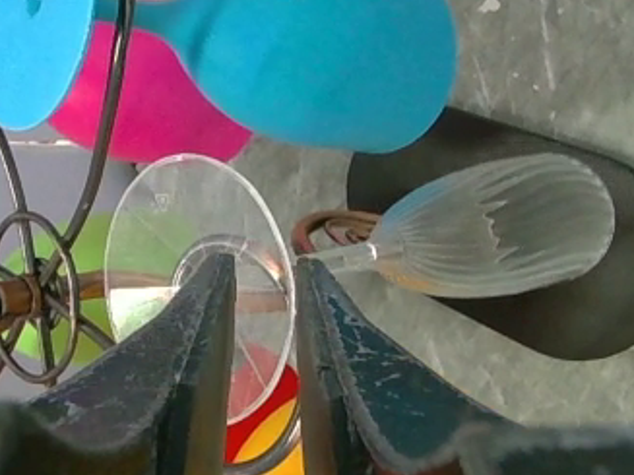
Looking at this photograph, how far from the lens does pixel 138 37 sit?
316 mm

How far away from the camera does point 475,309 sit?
480mm

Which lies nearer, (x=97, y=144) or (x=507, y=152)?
(x=97, y=144)

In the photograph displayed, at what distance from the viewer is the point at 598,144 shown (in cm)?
44.1

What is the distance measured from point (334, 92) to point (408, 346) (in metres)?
0.305

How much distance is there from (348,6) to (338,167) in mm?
306

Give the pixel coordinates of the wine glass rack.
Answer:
(24, 291)

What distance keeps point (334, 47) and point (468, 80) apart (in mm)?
253

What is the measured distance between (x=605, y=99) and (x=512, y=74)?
0.059 m

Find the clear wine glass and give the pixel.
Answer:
(497, 220)

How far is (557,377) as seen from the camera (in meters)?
0.471

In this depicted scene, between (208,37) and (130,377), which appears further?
(208,37)

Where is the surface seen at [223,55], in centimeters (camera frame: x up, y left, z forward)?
(6.0, 3.1, 24.6)

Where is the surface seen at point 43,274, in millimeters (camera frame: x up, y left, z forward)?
(-12, 89, 245)

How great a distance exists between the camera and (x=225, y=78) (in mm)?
254

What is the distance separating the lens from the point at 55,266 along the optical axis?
0.243 metres

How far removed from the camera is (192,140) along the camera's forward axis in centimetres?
35.0

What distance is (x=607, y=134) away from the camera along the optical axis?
1.433 feet

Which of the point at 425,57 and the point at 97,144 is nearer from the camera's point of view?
the point at 97,144
